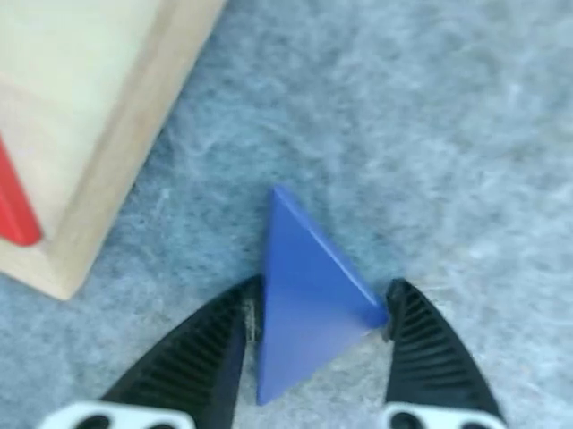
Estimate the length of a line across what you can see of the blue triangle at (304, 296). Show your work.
True span ≈ 3.1 cm
Opposite edges: (263, 295), (382, 300)
Span in the image = √((382 - 263)² + (300 - 295)²) = 119 px
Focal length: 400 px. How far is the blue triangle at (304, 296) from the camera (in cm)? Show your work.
Depth = focal length · true span / span in the image = 400 · 3.1 / 119 = 10.4 cm
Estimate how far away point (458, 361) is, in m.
0.09
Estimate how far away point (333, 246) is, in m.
0.10
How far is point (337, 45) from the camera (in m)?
0.09
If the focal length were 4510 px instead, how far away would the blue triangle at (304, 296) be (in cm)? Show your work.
Depth = focal length · true span / span in the image = 4510 · 3.1 / 119 = 117.5 cm
